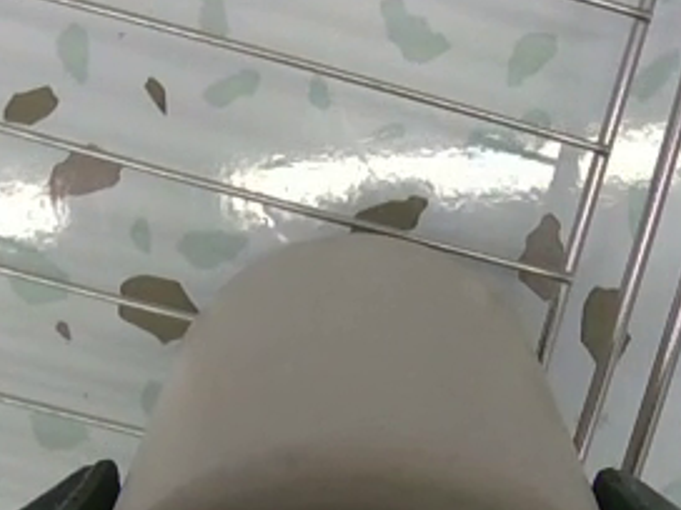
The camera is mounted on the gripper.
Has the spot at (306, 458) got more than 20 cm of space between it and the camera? No
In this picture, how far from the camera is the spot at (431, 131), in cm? 24.8 cm.
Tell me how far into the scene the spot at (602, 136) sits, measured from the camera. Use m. Close to 0.246 m.
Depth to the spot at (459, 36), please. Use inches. Close to 9.7 in.
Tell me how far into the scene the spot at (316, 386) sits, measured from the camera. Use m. 0.104 m, roughly.
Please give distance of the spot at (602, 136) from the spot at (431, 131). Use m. Estimated: 0.042 m.
